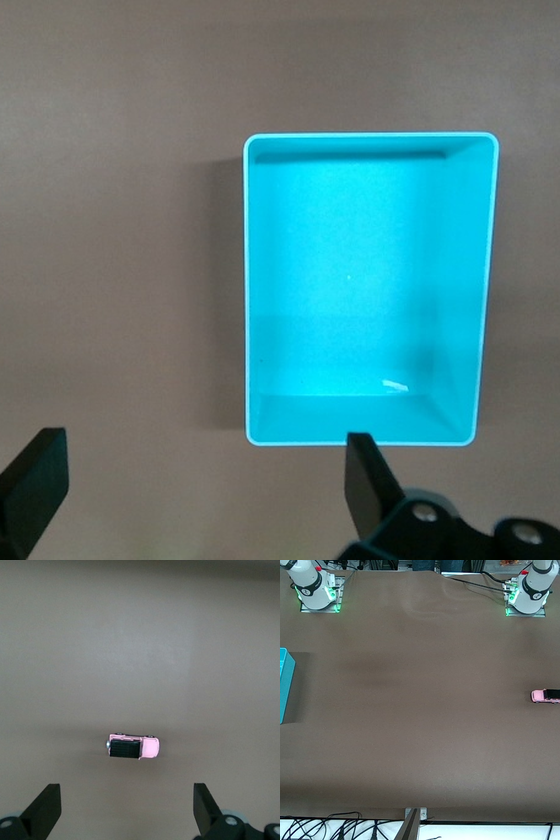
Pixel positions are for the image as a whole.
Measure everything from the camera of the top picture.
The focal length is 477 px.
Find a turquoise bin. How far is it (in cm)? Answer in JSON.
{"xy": [370, 142], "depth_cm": 45.8}
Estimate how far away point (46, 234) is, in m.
0.567
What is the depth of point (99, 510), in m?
0.623
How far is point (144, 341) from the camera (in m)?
0.584
